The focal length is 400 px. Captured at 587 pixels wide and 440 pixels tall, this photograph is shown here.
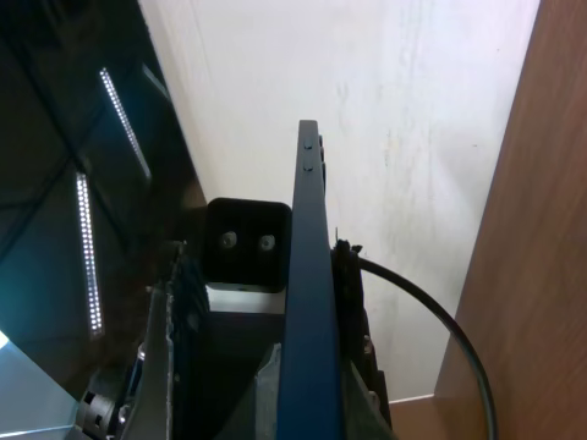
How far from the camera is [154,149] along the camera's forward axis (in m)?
0.524

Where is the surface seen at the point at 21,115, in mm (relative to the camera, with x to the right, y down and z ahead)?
(-326, -126, 493)

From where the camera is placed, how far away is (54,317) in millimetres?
742

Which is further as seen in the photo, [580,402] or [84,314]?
[84,314]

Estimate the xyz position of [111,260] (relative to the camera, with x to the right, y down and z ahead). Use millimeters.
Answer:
(-290, 66, 653)

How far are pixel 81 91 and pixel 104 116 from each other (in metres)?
0.036

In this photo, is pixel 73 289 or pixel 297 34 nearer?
pixel 297 34

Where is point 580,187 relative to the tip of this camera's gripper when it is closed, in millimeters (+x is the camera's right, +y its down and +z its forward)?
(265, -65, 262)

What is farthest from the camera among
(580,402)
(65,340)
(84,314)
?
(65,340)

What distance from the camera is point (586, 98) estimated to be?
334mm

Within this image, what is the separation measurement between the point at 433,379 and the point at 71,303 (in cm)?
77.2

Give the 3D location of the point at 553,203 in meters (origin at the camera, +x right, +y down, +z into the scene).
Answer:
(0.274, -0.017, 0.400)

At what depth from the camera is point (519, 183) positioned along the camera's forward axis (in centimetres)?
45.9

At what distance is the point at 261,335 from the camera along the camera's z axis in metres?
0.160

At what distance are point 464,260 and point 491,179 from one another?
0.538 feet

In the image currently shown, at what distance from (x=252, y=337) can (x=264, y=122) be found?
13.25 inches

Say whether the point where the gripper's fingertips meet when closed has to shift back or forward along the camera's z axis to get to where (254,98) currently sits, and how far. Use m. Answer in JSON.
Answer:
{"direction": "forward", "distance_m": 0.343}

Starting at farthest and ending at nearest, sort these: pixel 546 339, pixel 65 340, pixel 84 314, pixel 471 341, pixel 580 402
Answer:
1. pixel 65 340
2. pixel 84 314
3. pixel 471 341
4. pixel 546 339
5. pixel 580 402

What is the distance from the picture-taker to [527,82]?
0.417m

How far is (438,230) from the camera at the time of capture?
58.4cm

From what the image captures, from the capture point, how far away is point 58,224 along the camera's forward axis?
60.1cm

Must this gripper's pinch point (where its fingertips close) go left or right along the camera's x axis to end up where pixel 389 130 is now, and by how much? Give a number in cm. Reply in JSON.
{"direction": "right", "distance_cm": 11.0}

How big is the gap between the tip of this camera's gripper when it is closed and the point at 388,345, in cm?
75.5

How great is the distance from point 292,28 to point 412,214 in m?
0.301

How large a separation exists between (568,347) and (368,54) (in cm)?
37.5

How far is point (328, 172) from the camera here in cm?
50.6

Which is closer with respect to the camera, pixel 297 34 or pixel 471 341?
pixel 297 34
